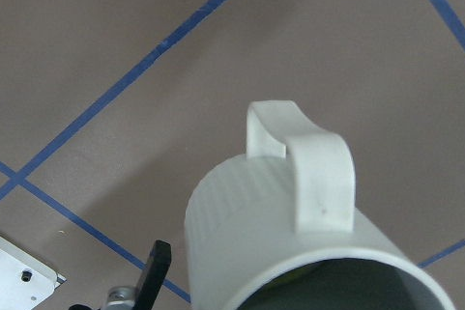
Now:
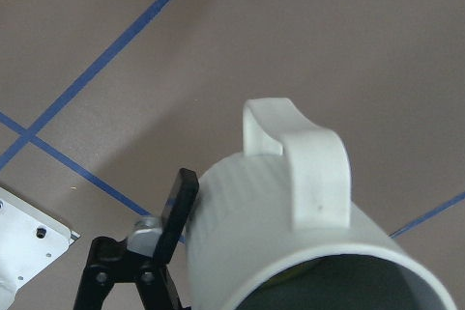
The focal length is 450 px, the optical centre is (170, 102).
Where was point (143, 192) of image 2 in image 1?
[131, 237]
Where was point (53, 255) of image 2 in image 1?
[38, 298]
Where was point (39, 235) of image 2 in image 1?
[24, 278]
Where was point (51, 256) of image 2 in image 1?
[36, 299]
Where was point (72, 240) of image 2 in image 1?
[58, 284]
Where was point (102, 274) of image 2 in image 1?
out of view
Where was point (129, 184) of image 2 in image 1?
[117, 229]
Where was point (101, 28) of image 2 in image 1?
[94, 77]
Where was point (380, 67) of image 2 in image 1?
[368, 122]
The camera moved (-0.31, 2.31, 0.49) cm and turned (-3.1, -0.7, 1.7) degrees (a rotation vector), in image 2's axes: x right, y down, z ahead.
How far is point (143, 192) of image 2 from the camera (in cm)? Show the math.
Match in image 1: (131, 237)
Lens distortion: small
Without the rotation = (131, 237) rotated by (3.1, 0.7, -1.7) degrees = (141, 212)
Disparity in y = 212 - 192 = 20 px
Pixels from centre = 212 - 102 = 110 px
Depth = (focal length × move down - pixels from centre × move ahead) / disparity = (450 × 2.31 - 110 × 0.49) / 20 = (1039.5 - 53.9) / 20 = 985.6 / 20 = 49.3 cm
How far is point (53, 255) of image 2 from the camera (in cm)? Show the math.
Match in image 1: (38, 298)
Lens distortion: small
Without the rotation = (38, 298) rotated by (3.1, 0.7, -1.7) degrees = (52, 273)
Disparity in y = 273 - 255 = 18 px
Pixels from centre = 273 - 102 = 171 px
Depth = (focal length × move down - pixels from centre × move ahead) / disparity = (450 × 2.31 - 171 × 0.49) / 18 = (1039.5 - 83.79) / 18 = 955.71 / 18 = 53.1 cm
